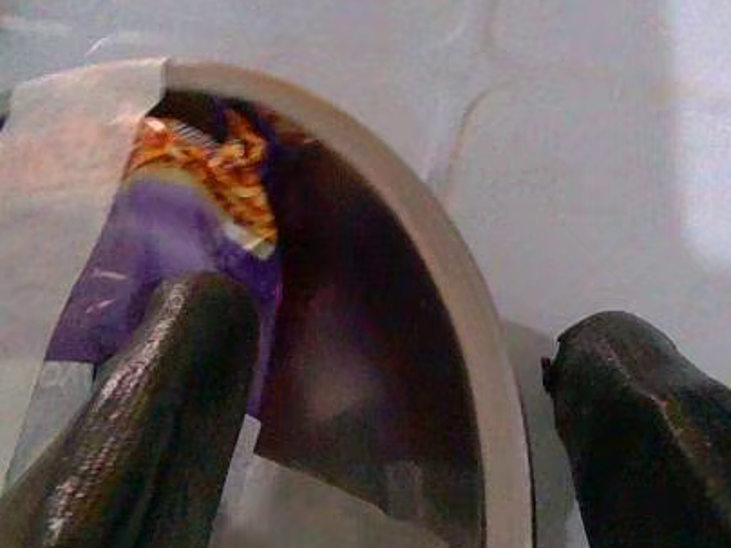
Q1. How far is it from the spot at pixel 529,78 over to the spot at pixel 161,472, in millimetres?
A1. 109 mm

Q2. Determine whether the spot at pixel 190,0 is positioned farther from the camera than the spot at pixel 529,78. Yes or no?
A2. yes

Q3. Find which of the spot at pixel 29,33 and the spot at pixel 670,380 lies farther from the camera.
A3. the spot at pixel 29,33

